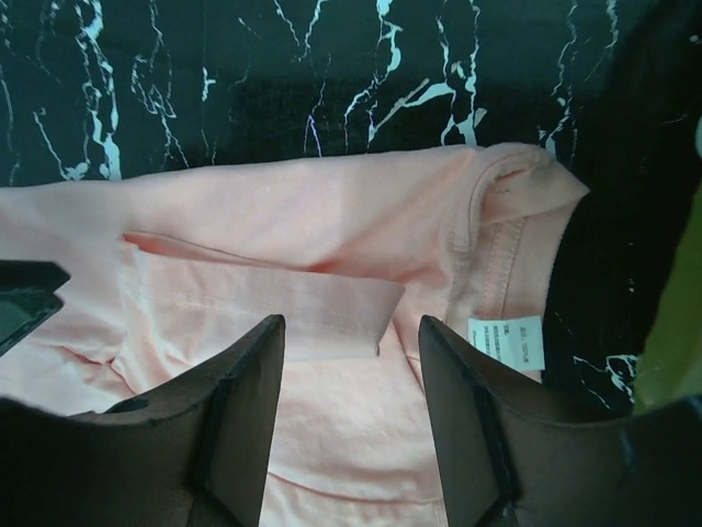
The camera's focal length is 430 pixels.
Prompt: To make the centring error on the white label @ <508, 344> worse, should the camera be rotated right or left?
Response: left

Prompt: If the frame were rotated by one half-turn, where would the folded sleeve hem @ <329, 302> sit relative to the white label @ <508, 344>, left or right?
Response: right

